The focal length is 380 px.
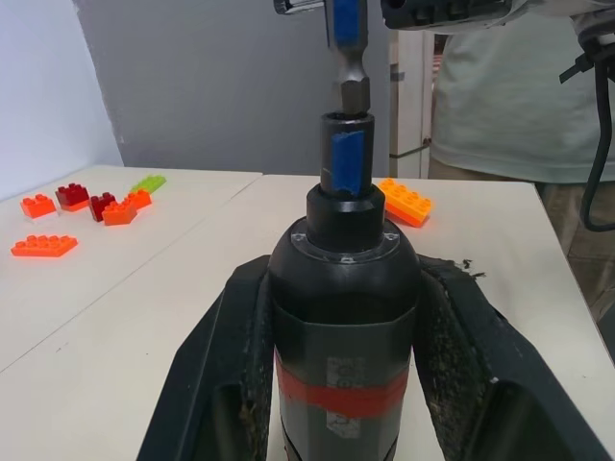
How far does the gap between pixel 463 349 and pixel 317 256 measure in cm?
3.0

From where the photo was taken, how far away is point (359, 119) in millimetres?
70

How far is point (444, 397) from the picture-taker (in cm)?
7.3

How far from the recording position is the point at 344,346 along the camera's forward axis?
0.247 ft

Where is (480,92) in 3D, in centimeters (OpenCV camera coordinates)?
(33.8, -27.7, 76.3)

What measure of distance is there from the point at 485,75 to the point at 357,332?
812 mm

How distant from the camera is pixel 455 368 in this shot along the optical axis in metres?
0.067

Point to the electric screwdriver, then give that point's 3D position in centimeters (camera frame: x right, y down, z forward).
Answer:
[343, 317], at (0.6, 1.6, 7.3)

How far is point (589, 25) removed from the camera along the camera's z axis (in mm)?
218

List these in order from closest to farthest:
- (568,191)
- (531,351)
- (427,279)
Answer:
(531,351)
(427,279)
(568,191)

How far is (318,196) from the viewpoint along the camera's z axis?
7.6cm

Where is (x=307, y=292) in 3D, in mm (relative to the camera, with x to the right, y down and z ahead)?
(-1, 12, 74)

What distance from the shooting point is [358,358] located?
76mm

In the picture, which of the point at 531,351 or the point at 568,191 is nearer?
the point at 531,351

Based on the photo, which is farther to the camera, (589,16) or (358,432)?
(589,16)

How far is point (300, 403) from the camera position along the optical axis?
0.286 feet

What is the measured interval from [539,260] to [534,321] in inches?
3.86
